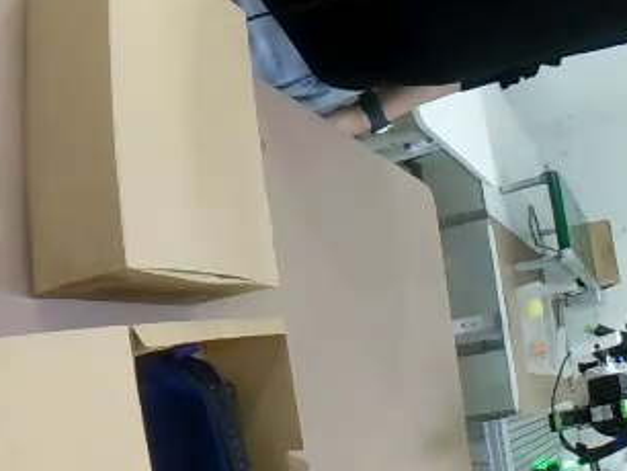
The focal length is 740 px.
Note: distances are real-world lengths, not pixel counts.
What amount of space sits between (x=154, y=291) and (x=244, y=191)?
10.2cm

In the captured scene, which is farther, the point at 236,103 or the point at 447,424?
the point at 447,424

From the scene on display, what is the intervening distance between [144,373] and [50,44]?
0.233 metres

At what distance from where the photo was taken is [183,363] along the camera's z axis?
0.489 m

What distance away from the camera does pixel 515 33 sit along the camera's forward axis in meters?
0.774

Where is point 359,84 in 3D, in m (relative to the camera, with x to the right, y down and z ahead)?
(0.056, -0.192, 0.931)

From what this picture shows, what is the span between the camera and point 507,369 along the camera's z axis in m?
2.086

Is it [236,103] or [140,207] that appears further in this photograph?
[236,103]

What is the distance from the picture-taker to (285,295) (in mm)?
758

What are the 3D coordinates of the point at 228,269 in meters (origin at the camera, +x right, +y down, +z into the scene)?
(-0.060, 0.023, 0.520)

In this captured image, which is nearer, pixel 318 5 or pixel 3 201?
pixel 3 201

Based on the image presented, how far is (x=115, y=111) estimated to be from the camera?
0.441 meters

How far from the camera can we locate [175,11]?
1.707 ft

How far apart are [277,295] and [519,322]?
1551 mm

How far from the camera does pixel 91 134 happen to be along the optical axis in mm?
447

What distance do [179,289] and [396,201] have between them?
0.645 m

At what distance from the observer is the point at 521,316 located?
7.103ft

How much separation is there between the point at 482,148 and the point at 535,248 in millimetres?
631

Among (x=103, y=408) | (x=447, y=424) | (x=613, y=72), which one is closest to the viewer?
(x=103, y=408)

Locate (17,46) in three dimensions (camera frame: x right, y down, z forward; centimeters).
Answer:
(-21.2, -13.8, 49.3)

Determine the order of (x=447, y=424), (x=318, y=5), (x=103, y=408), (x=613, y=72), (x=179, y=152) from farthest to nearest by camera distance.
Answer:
(x=613, y=72) → (x=447, y=424) → (x=318, y=5) → (x=179, y=152) → (x=103, y=408)

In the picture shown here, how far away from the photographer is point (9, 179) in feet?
1.531

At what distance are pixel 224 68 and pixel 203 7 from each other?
0.052m
